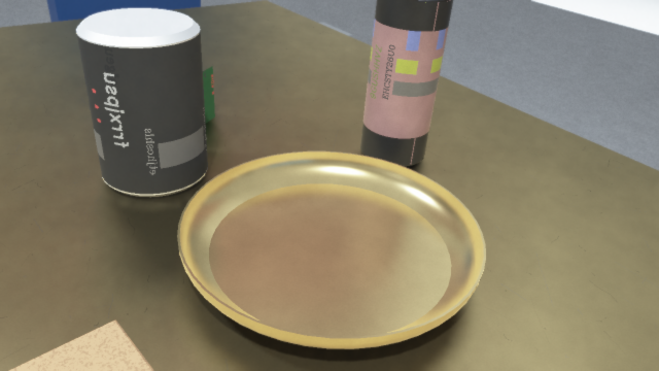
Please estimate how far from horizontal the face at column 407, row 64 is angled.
90°

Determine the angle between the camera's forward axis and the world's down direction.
58°

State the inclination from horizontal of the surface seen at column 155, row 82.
90°

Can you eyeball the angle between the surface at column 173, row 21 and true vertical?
90°

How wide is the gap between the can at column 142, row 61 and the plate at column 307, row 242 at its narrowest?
27 millimetres

